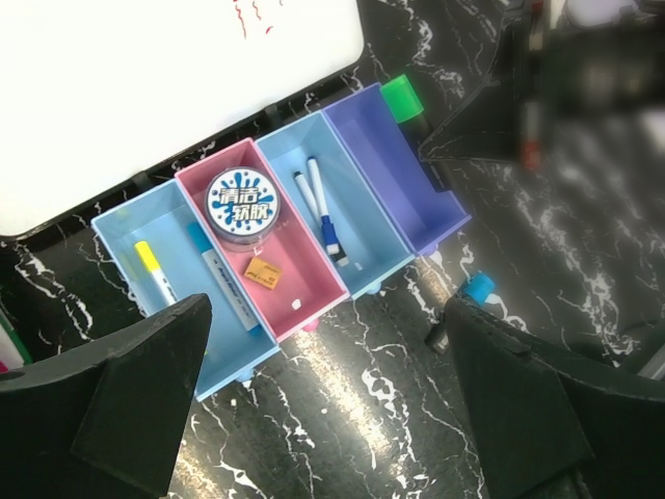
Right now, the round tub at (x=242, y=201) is 22.2 centimetres from the gripper tips.
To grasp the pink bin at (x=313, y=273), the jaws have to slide left.
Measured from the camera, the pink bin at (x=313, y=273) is 40.5 centimetres away.
